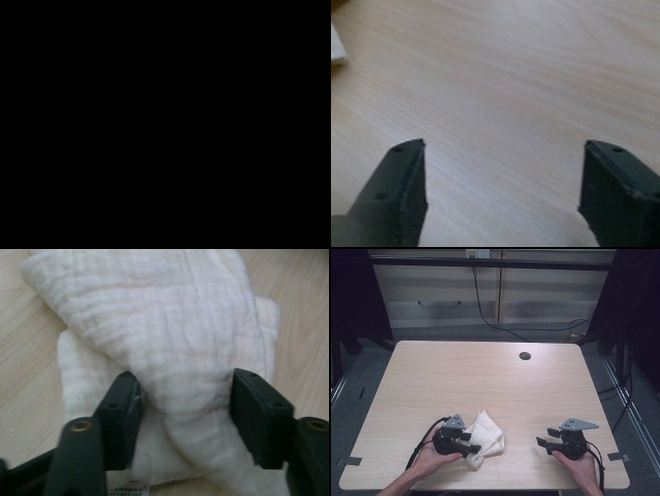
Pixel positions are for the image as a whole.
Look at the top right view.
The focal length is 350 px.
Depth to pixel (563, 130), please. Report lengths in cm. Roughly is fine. About 15 cm.
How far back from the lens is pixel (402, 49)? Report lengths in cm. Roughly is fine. About 19 cm.
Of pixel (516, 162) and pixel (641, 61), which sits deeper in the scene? Pixel (641, 61).
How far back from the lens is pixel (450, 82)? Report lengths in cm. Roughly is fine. About 17 cm.
